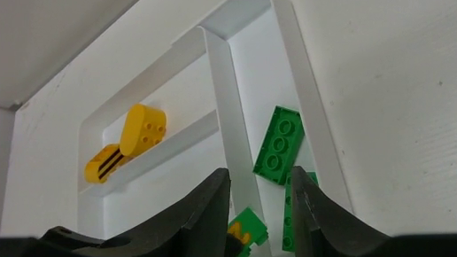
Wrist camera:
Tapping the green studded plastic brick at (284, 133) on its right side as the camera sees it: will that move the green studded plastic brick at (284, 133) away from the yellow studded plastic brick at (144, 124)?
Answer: No.
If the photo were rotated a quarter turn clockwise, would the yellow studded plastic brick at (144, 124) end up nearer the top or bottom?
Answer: Top.
